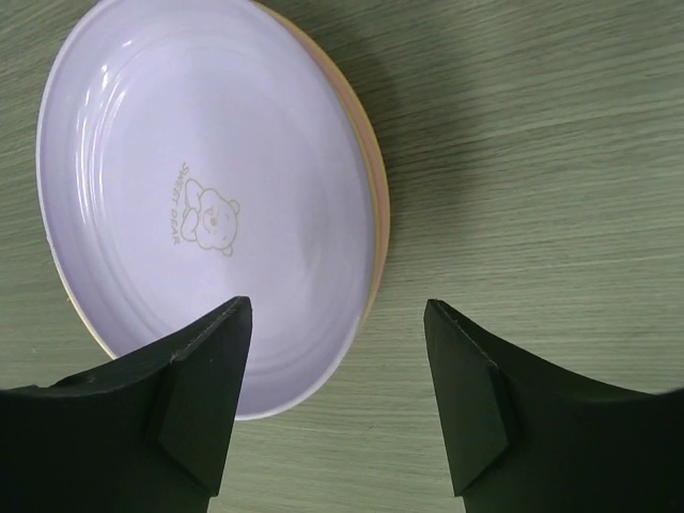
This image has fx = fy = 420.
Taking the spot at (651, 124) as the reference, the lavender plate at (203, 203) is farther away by 60mm.
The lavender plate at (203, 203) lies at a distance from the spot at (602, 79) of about 190mm.
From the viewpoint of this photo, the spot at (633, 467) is 48mm away.
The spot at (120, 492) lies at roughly 68mm from the camera.
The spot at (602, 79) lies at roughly 163mm from the camera.
